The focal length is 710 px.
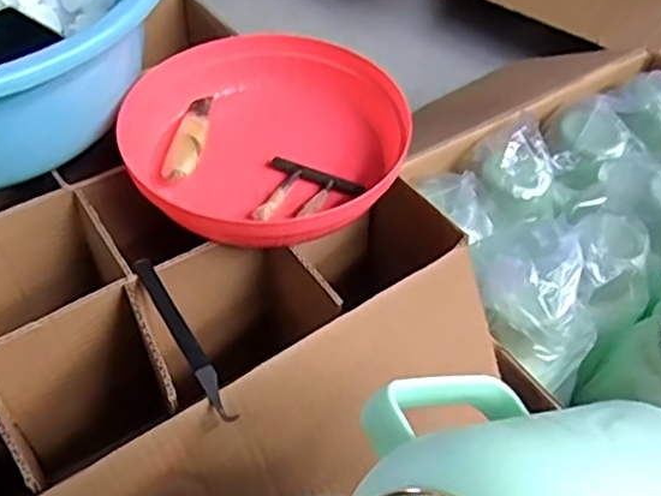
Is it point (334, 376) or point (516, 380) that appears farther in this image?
point (516, 380)

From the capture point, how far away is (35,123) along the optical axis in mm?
545

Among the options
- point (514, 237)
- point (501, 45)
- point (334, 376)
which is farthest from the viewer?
point (501, 45)

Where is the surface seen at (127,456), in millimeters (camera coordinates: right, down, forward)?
(-120, 124, 425)

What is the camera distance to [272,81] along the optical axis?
2.108 ft

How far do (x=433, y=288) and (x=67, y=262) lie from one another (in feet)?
1.007

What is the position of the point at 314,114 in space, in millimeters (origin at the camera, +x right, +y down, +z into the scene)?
(-14, -116, 623)

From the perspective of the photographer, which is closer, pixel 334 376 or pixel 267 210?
pixel 334 376

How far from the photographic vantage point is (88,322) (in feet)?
1.656

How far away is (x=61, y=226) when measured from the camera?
1.902ft

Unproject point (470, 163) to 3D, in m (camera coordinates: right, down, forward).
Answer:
(0.168, -0.101, 0.856)

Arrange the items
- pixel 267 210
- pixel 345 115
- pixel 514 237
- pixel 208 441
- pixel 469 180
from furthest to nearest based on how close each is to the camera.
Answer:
pixel 469 180, pixel 514 237, pixel 345 115, pixel 267 210, pixel 208 441

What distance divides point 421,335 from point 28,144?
334 millimetres

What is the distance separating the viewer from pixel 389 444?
11.69 inches

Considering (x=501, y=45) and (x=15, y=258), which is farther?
(x=501, y=45)

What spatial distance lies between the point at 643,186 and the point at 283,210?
19.13 inches

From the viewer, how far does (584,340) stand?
706 mm

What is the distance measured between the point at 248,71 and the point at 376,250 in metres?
0.202

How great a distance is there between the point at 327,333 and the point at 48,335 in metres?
0.191

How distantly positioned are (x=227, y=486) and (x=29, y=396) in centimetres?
16.7

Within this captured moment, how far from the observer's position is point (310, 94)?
0.634 m

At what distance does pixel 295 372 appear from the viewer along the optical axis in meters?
0.480

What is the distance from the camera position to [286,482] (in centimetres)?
48.5
